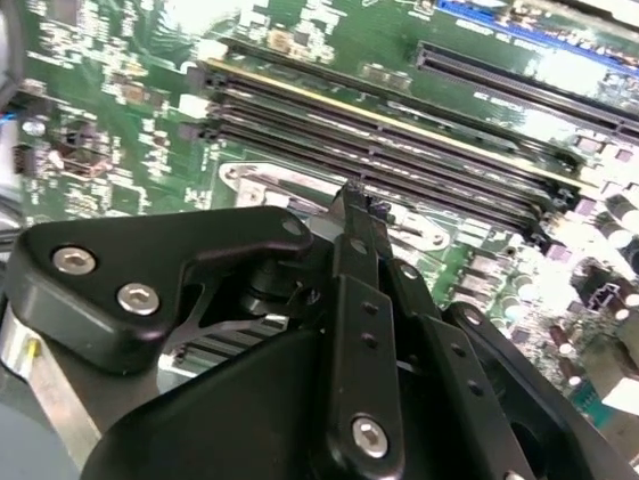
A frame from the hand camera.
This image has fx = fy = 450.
Work out how far the spot at pixel <10, 116> is from the camera's viewpoint. I need it in centimetres. Number only. 17.5
Work out how far the spot at pixel <153, 29> is from the camera's viewpoint. I need it in centimetres. Number only. 17.0
Work out how far the spot at pixel <374, 340> is from the camera's viewpoint. I need it in centimetres. Number only. 8.2
Work out how far the spot at pixel <467, 299> is from the camera's viewpoint. I need it in centimetres. Number only. 20.4
Work out how far the spot at pixel <76, 54> is from the camera's viewpoint. I need it in centimetres. Number only. 17.8
Work out how far the spot at pixel <578, 87> is from the camera's viewpoint. I need it in centimetres. Number only. 16.0
I'd like the distance from the camera to the spot at pixel <456, 274>. I need it in centimetres. Number only. 20.5
